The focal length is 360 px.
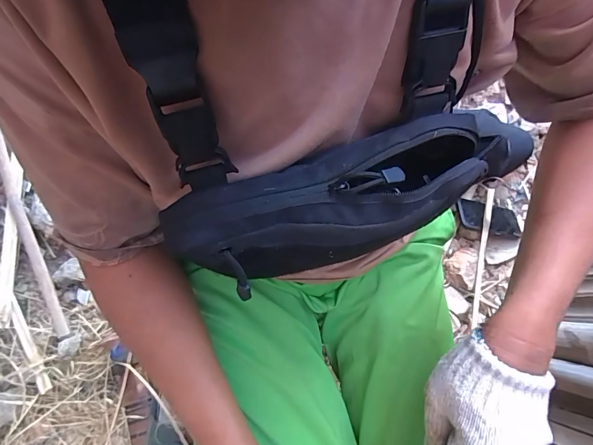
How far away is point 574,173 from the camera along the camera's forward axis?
32.1 centimetres

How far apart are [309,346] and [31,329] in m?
0.653

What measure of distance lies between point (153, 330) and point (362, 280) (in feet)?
0.859

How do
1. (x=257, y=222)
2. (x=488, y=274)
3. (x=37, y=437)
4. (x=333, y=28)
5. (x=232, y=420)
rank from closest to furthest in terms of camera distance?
(x=333, y=28) < (x=257, y=222) < (x=232, y=420) < (x=37, y=437) < (x=488, y=274)

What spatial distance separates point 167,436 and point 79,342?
0.270 metres

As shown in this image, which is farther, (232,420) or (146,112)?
(232,420)

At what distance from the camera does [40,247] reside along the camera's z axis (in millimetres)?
783

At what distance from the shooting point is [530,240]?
327 mm

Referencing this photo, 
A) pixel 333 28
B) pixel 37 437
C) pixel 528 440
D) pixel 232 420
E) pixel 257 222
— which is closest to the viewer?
pixel 333 28

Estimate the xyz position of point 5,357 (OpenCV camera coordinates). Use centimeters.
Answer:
(-59.0, 27.3, 72.2)

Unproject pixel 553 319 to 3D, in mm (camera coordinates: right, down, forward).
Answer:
(210, 79, 291)

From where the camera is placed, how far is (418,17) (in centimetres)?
20.8

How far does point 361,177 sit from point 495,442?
8.71 inches

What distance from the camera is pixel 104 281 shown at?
13.14 inches

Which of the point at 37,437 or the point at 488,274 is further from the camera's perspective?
the point at 488,274

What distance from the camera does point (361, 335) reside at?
463 millimetres

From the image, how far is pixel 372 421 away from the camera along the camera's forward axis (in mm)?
422

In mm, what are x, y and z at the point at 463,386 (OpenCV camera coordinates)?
(134, 132, 286)

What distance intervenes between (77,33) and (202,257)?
0.144m

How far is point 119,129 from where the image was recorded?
21.8cm

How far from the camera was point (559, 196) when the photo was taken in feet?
1.053

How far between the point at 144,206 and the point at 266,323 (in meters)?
0.190
